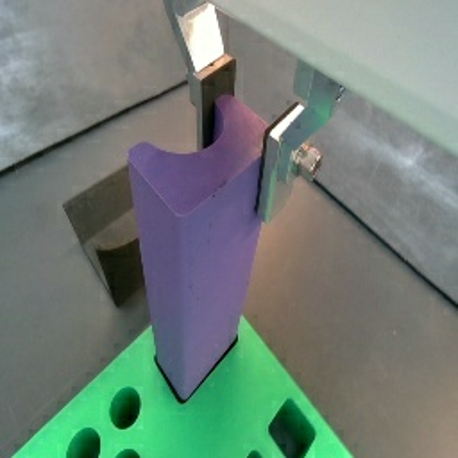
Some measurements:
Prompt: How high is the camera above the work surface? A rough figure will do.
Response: 27 cm

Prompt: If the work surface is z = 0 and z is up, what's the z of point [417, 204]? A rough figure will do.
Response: 4 cm

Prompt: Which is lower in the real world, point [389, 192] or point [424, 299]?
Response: point [424, 299]

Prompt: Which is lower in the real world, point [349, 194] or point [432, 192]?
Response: point [349, 194]

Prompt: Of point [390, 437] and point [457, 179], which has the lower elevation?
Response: point [390, 437]

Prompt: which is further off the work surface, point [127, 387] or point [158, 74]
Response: point [127, 387]

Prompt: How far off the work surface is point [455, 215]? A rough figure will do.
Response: 5 cm

